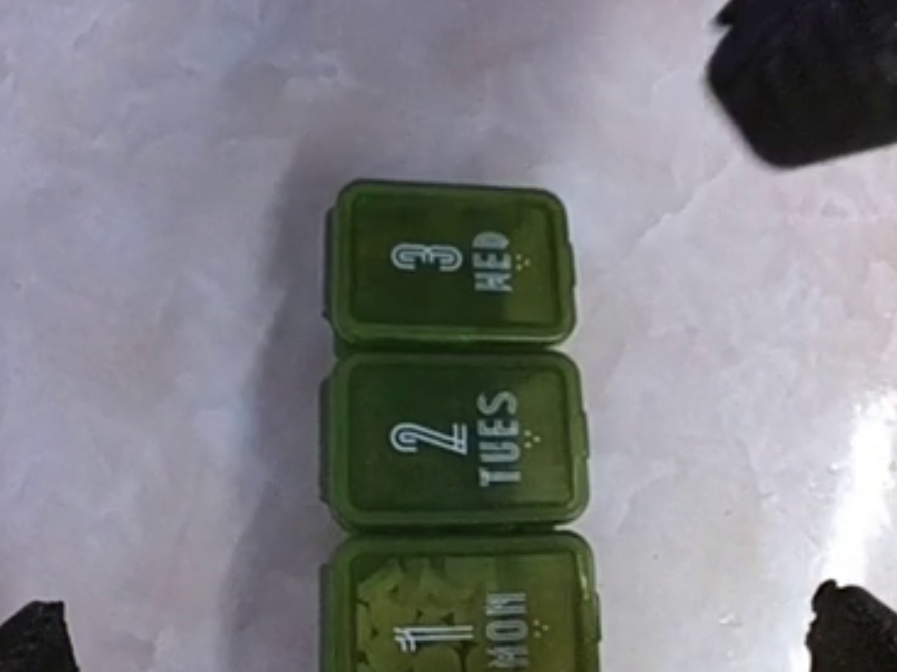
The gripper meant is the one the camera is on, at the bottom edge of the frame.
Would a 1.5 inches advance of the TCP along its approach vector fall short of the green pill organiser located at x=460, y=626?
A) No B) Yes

A

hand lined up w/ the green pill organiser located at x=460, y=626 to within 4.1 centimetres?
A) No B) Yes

B

